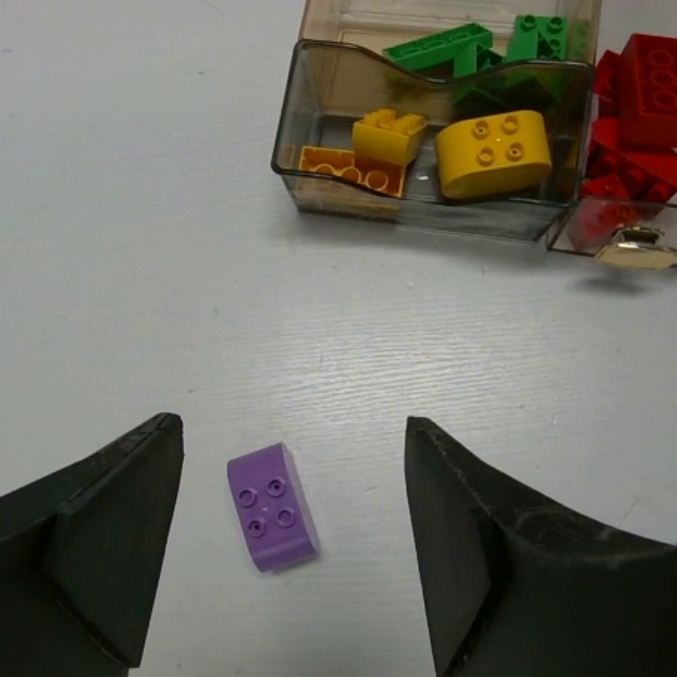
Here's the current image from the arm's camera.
Someone behind the camera is looking at the green brick located at x=423, y=53. Which way should they turn their head to see the purple brick located at x=265, y=481, right or left?
left
Putting the green brick located at x=423, y=53 into the spot the purple brick located at x=265, y=481 currently occupies means moving it which way in the image, left or right?
left
If the photo were rotated 90 degrees clockwise, which would be further right: the green brick located at x=423, y=53 or the purple brick located at x=265, y=481?
the green brick
